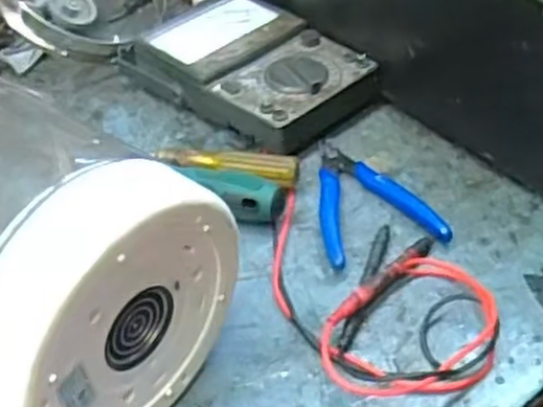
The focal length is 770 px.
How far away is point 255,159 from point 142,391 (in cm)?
20.0

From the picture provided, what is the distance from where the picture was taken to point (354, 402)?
0.422 meters

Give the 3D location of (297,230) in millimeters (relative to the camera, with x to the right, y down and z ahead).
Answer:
(18, 18, 515)

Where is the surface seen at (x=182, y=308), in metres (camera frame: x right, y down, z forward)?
(-0.046, 0.054, 0.395)

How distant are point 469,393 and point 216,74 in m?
0.290

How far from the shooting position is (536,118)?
1.625 feet

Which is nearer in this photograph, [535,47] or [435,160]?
[535,47]

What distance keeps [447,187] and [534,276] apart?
0.093 meters

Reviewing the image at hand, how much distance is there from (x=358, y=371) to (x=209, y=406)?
85 millimetres

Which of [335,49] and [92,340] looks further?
[335,49]

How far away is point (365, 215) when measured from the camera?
52.3cm

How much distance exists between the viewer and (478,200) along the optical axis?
1.739 feet

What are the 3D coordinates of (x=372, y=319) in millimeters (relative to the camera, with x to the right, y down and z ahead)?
(61, 70, 462)

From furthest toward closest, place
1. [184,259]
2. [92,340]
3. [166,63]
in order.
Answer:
1. [166,63]
2. [184,259]
3. [92,340]

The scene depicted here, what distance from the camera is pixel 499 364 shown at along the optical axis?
435 mm

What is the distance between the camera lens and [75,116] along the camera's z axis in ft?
2.048

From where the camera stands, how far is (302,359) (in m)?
0.444

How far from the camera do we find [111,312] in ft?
1.136

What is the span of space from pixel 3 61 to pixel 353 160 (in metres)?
0.327

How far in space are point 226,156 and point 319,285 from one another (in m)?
0.121

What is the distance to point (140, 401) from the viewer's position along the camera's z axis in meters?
0.394

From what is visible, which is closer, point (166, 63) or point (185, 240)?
point (185, 240)

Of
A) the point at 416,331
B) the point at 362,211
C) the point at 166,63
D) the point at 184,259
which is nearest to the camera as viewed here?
the point at 184,259
